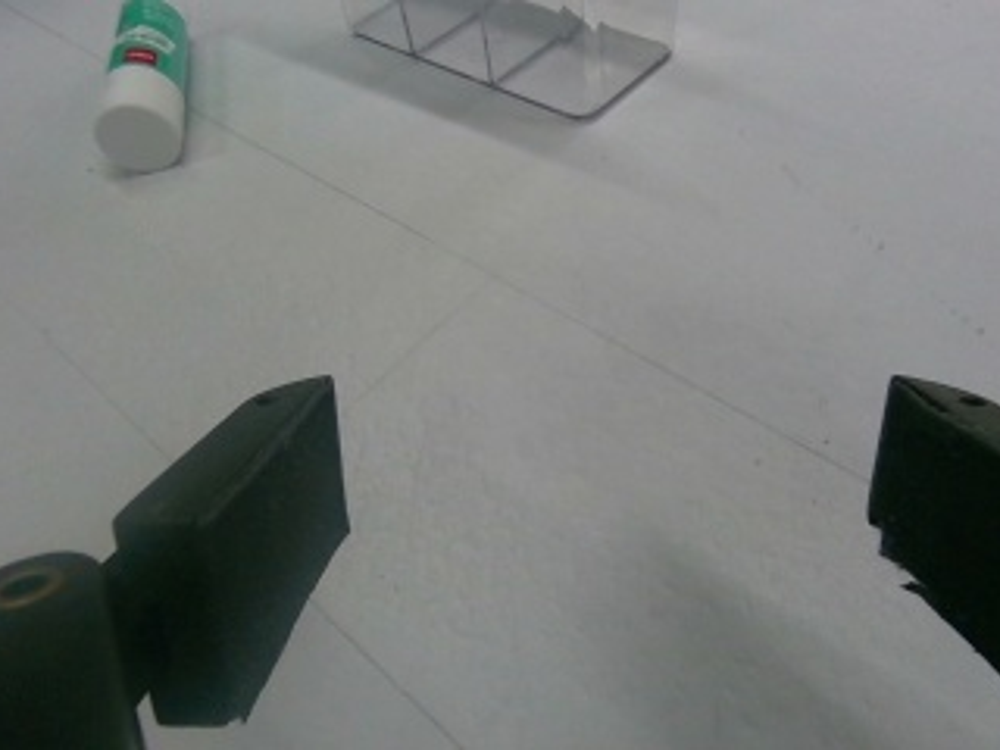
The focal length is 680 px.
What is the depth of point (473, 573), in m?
0.143
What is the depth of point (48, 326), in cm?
19.6
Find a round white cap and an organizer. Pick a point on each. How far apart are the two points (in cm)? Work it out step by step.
Round white cap: pixel (139, 123), depth ~ 22.3 cm
Organizer: pixel (495, 45), depth ~ 26.5 cm
Offset in the image plane ~ 12.3 cm
Depth offset = 26.5 - 22.3 = 4.2 cm
Distance = sqrt(offset in the image plane**2 + depth offset**2) = sqrt(12.3**2 + 4.2**2) = 13.0 cm
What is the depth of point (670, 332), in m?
0.177
